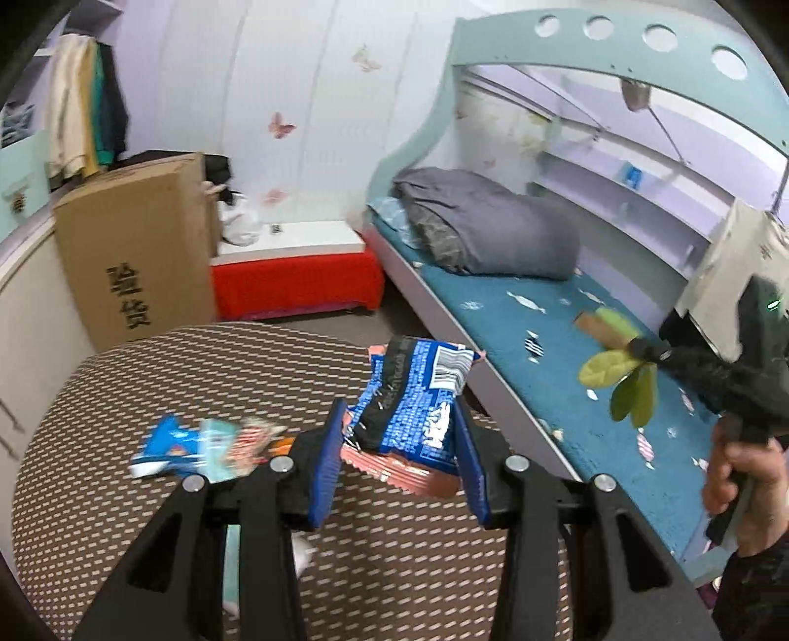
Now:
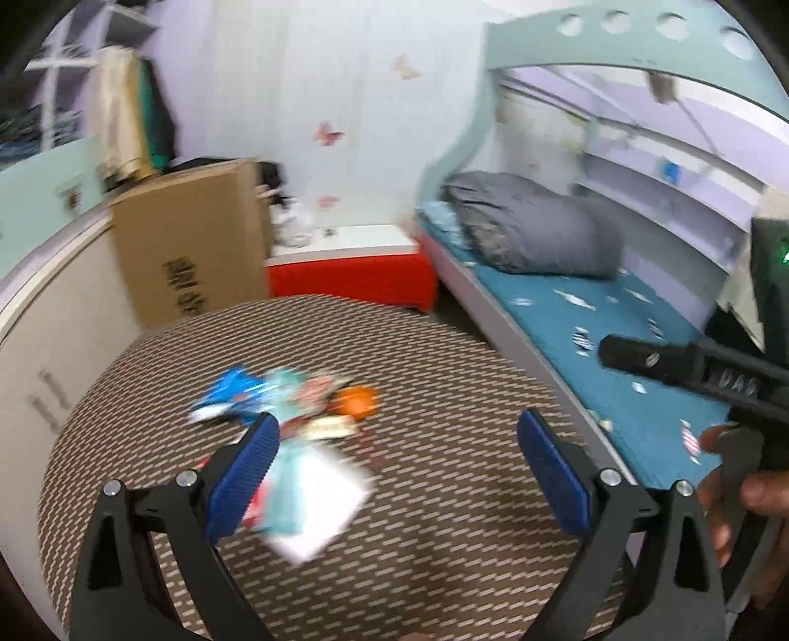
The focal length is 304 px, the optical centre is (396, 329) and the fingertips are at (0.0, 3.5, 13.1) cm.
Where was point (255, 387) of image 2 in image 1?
[190, 440]
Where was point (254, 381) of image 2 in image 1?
[189, 433]
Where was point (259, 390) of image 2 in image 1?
[194, 443]
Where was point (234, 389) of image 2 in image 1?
[169, 442]
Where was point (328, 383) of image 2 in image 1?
[264, 434]
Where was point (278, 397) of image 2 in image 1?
[214, 454]
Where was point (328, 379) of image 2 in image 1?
[263, 430]
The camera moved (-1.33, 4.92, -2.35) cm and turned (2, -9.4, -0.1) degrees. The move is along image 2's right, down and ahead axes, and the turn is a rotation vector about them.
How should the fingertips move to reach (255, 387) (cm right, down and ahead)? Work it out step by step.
Match in image 1: (190, 440)
Lens distortion: too large to triangulate
Depth ~ 25.0 cm
Right of the camera ~ -12.7 cm
Down from the camera ~ 5.2 cm
From the fingertips = (right, down, depth) - fingertips = (-12.7, 5.2, 25.0) - (0.0, 3.5, 13.1) = (-12.7, 1.7, 11.9) cm
Is that point where the fingertips would close? no
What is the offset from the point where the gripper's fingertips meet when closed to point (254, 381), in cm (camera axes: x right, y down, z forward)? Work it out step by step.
Match in image 1: (189, 433)
Lens distortion: too large to triangulate
Depth ~ 25.7 cm
Right of the camera ~ -13.1 cm
Down from the camera ~ 4.8 cm
From the fingertips = (right, down, depth) - fingertips = (-13.1, 4.8, 25.7) - (0.0, 3.5, 13.1) = (-13.1, 1.3, 12.6) cm
Is that point where the fingertips would close? no
